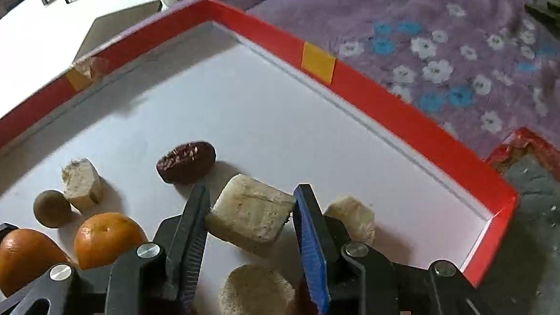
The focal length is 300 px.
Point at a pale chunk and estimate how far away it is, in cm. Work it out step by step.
Pixel: (249, 214)
Edges: (217, 200), (282, 228)
Apparent size = sqrt((282 - 217)^2 + (228 - 200)^2) = 71 px
True size: about 2.6 cm
Distance = focal length * true size / apparent size = 300 * 2.6 / 71 = 11.0 cm
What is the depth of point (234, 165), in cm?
15.5
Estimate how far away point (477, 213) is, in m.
0.111
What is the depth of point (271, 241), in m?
0.099
